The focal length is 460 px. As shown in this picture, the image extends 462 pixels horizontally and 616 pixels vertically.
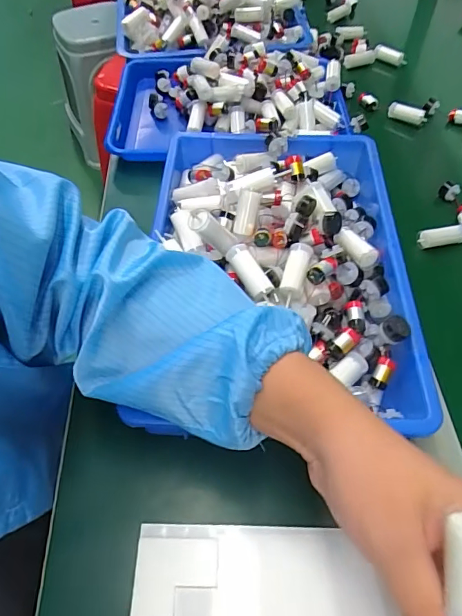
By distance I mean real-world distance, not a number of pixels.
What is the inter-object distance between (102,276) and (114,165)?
1.223 feet

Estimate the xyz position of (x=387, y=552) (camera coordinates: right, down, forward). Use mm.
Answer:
(75, 117, 223)

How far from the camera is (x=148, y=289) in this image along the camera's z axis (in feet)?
1.031

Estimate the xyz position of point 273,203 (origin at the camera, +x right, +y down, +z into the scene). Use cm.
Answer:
(4.2, -10.4, 45.0)

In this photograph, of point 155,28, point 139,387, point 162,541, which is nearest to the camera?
point 139,387

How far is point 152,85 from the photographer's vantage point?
73.6 cm

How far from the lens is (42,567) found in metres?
0.349

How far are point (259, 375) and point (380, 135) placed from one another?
594mm

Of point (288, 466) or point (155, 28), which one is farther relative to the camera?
point (155, 28)

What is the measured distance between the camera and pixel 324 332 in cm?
38.6

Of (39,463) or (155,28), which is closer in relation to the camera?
(39,463)

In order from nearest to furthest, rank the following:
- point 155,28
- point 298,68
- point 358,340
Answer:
point 358,340 → point 298,68 → point 155,28

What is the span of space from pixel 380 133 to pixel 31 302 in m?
0.645

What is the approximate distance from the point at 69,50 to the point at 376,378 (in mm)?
1668

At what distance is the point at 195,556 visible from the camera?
34.1 cm

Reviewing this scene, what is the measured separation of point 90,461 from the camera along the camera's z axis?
389 millimetres

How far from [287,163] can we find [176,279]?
22.6cm

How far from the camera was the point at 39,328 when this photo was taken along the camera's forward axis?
0.307 m

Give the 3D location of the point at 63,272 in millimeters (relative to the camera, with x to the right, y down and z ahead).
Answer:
(-109, -23, 295)

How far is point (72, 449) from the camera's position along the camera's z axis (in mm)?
392

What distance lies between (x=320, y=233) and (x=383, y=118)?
38.9 cm

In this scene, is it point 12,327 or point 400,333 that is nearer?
point 12,327

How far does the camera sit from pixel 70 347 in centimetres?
33.3
